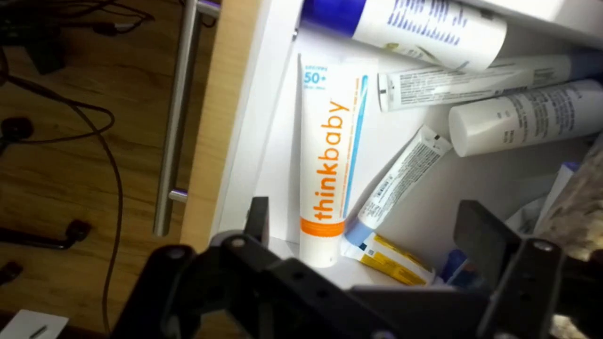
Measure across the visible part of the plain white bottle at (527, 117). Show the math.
Physical size ≈ 3.5 cm
Opposite edges: (523, 93), (532, 144)
Apparent size = √((532 − 523)² + (144 − 93)²) = 52 px
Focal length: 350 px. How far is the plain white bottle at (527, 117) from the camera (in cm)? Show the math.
Distance = focal length × physical size / apparent size = 350 × 3.5 / 52 = 23.6 cm
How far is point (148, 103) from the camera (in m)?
1.006
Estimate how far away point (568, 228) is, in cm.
17.0
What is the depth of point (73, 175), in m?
1.111
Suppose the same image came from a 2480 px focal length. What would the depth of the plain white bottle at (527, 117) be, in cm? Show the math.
Distance = focal length × physical size / apparent size = 2480 × 3.5 / 52 = 166.9 cm
